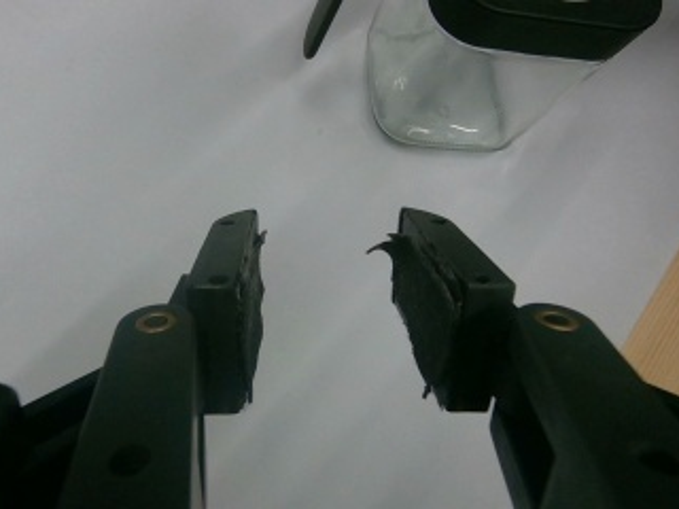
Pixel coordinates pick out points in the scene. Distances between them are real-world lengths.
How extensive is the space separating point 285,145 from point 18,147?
109 mm

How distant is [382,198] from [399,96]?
0.055 metres

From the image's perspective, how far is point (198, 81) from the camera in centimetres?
20.2

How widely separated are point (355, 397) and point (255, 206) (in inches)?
3.39

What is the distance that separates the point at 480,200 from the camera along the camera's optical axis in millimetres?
220

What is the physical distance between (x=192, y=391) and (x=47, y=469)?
0.079 ft

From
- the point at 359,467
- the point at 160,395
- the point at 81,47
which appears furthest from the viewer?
the point at 81,47

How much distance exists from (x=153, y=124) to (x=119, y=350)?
150mm

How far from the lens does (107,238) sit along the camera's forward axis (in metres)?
0.170

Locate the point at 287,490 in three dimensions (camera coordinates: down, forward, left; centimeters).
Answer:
(8.3, 16.0, 1.8)

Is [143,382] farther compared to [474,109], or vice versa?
[474,109]

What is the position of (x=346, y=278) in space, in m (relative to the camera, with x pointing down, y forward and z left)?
(0.010, 0.191, -0.003)

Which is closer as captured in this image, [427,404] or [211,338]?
[211,338]

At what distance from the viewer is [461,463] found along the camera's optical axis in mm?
179

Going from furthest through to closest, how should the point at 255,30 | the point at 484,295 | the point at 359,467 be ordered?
the point at 255,30, the point at 359,467, the point at 484,295

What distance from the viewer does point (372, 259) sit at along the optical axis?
7.74 inches

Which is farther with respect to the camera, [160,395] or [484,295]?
[484,295]

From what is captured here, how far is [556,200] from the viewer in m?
0.231

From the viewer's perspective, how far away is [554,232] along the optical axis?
225 mm

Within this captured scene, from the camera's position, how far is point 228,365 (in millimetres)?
80

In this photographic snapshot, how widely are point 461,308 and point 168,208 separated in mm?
138

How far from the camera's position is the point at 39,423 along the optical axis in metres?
0.063

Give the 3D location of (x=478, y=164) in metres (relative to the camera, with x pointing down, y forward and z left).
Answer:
(-0.043, 0.226, -0.065)
